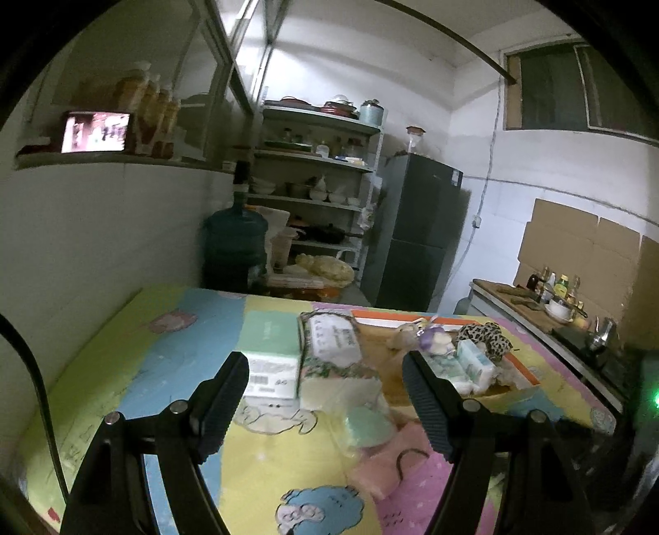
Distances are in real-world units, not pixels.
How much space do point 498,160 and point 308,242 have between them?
1.81 m

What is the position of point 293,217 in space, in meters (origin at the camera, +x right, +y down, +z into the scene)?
(-0.304, -0.627, 2.175)

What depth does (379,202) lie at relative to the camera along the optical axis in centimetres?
227.7

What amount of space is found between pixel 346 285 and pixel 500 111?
211.0cm

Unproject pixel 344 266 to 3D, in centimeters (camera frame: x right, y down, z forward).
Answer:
(9.3, -12.0, 140.2)

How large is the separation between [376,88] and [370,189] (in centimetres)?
120.0

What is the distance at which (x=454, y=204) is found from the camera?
192.3 cm

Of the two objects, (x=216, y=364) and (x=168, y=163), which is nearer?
(x=216, y=364)

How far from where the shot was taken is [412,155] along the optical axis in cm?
169.9

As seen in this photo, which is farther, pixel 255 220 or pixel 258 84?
pixel 258 84

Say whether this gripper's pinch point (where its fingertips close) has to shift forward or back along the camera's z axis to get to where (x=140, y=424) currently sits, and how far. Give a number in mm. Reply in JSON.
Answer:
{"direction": "back", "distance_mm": 71}

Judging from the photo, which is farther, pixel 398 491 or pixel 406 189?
pixel 406 189

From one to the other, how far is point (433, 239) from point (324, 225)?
0.98 metres

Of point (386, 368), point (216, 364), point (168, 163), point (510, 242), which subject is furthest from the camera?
point (510, 242)

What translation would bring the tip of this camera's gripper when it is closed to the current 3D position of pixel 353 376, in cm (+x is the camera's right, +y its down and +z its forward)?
(2.7, 5.6, 11.6)

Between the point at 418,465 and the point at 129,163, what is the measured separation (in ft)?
2.07

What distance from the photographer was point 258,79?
1.67 meters

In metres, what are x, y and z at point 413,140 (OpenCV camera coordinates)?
(0.796, -1.362, 1.958)

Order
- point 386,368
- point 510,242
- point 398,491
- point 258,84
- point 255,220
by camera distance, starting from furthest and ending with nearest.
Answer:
point 258,84 → point 510,242 → point 255,220 → point 386,368 → point 398,491

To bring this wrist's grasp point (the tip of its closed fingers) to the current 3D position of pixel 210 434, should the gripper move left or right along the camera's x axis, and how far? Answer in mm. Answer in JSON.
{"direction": "left", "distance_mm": 38}

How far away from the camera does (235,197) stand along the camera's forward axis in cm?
94.2

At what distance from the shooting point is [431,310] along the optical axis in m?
2.44

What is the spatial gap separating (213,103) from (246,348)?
1233 mm

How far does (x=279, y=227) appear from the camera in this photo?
1.37 metres

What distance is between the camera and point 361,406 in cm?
23.0

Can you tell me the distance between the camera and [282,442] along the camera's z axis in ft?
0.70

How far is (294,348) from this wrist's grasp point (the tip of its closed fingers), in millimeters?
135
